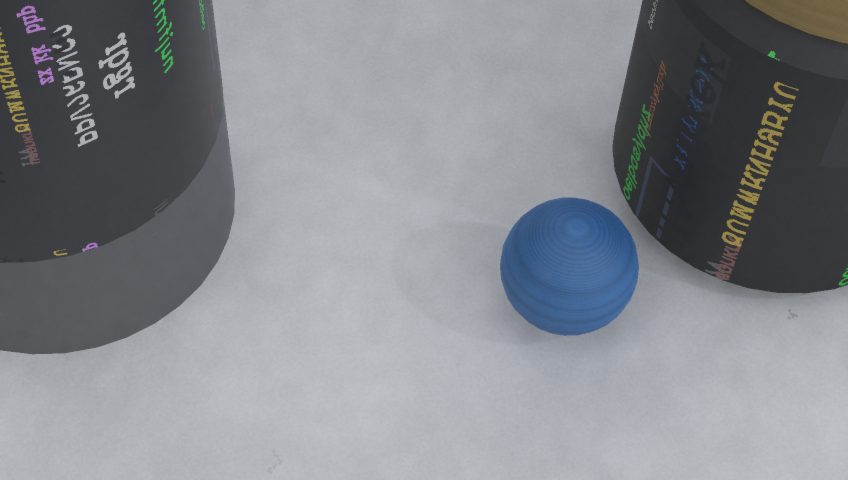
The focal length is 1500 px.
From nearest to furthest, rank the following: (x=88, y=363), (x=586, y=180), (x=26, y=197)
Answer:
(x=26, y=197) < (x=88, y=363) < (x=586, y=180)

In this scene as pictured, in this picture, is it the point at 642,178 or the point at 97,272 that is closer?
the point at 97,272

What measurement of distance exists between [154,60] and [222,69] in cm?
11.3

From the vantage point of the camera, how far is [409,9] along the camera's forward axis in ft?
1.403

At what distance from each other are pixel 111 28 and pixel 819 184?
158 mm

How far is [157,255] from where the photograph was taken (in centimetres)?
34.7

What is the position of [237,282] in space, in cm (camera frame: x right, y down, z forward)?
(-4.7, 1.1, 37.4)

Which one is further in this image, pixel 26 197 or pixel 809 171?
pixel 809 171

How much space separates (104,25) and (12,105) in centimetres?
2.4

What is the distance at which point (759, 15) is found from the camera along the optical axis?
30.8 centimetres

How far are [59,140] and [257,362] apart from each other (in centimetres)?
8.6

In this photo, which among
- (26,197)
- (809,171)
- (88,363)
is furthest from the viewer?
(88,363)

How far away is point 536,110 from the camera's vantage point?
1.339 feet

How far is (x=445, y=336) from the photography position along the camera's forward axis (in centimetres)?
36.7

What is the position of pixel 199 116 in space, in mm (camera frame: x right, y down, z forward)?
(-50, -27, 331)

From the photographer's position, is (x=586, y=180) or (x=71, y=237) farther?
(x=586, y=180)

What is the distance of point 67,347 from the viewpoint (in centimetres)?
35.9

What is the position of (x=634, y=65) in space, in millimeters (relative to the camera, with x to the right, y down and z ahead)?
(51, -42, 361)

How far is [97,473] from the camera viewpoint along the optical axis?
1.126 feet

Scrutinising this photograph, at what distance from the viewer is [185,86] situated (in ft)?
1.042

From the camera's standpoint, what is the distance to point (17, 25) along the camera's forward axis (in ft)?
0.883

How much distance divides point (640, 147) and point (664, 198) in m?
0.014
